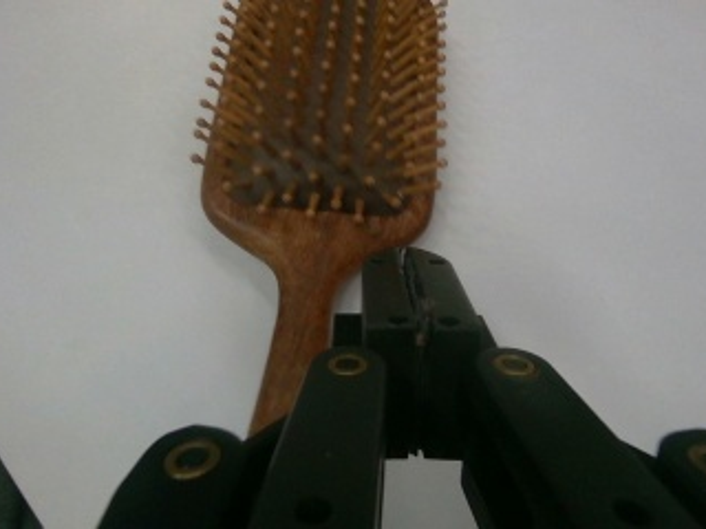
In this image, the depth of the brush handle at <296, 320> is roughly 14.4 cm.
Of the surface at <539, 389> and the surface at <104, 389>, the camera is closer to the surface at <539, 389>.
Straight-line distance, the surface at <468, 333> to the brush handle at <296, 320>: 7.5 cm.
The surface at <468, 333> has a depth from the camera of 7.9 cm.
From the surface at <104, 389> to the surface at <283, 402> it is 6.6 cm.
From the viewpoint of this photo, the surface at <283, 402> is 13.0 cm away.
Of the surface at <402, 347> and the surface at <435, 483>, the one sitting further away is the surface at <435, 483>.
